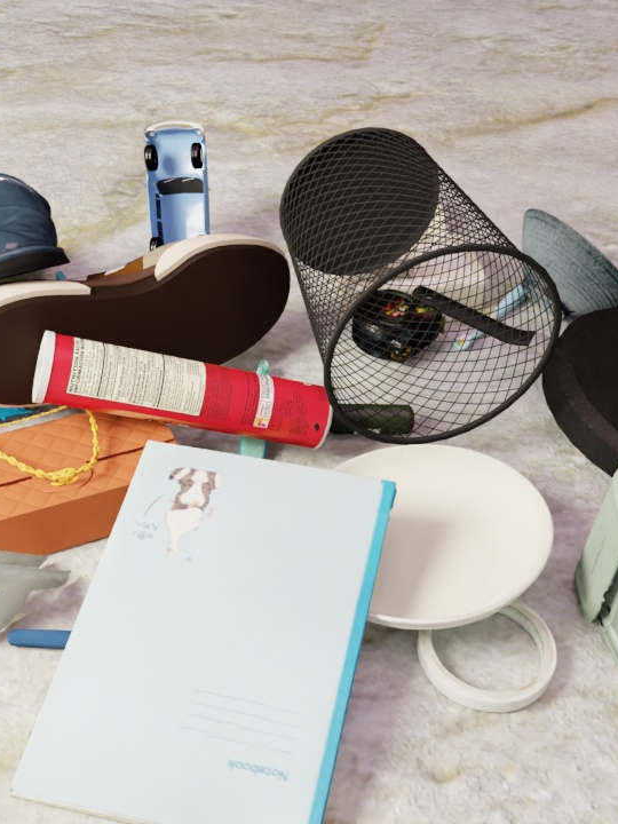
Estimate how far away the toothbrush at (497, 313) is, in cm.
100.8
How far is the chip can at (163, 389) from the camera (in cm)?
77.8
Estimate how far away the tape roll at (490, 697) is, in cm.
70.3
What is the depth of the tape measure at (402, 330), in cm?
94.6
